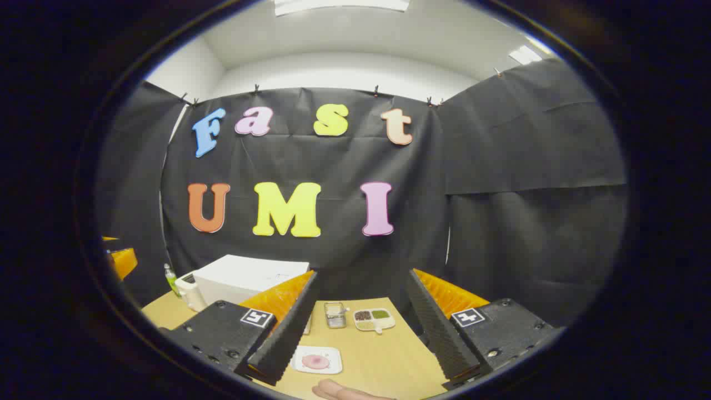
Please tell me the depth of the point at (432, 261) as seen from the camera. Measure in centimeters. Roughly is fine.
about 97 cm
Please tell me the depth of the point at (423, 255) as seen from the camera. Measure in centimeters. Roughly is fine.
about 97 cm
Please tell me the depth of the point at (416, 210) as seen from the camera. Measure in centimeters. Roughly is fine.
about 97 cm
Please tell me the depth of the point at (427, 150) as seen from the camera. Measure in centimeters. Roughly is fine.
about 99 cm
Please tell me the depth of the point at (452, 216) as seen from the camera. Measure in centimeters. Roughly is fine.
about 93 cm
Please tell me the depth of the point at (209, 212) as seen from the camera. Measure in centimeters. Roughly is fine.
about 76 cm
